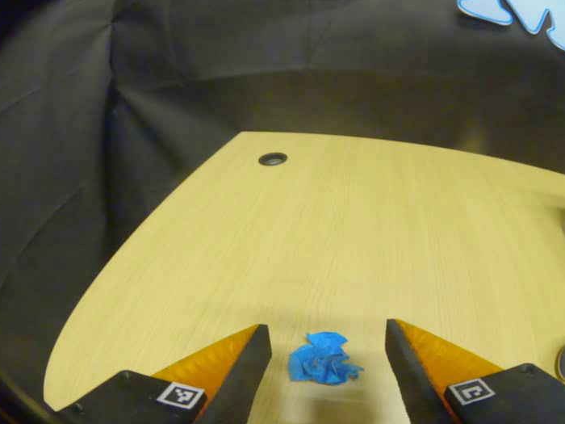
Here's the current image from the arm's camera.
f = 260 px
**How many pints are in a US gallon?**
Eight pints

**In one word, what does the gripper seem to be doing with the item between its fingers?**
Grasping

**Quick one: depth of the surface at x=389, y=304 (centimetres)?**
around 22.4 centimeters

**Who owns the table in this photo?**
Can't tell from the photo

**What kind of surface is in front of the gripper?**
A light wood tabletop

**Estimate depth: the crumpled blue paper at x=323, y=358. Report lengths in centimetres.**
around 18.3 centimeters

